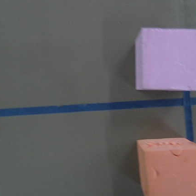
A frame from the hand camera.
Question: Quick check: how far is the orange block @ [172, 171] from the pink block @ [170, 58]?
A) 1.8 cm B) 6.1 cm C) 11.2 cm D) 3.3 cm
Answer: C

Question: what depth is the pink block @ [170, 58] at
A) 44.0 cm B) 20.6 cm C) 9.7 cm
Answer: B

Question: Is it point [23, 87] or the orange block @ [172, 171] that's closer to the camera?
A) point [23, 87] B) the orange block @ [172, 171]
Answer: B

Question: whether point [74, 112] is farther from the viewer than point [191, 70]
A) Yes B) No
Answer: A

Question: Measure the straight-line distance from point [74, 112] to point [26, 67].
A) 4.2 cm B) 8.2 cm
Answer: B

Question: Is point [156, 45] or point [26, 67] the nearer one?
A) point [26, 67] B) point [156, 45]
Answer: B

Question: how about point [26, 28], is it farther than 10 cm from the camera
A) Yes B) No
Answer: A

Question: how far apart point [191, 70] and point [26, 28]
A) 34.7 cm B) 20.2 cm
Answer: B

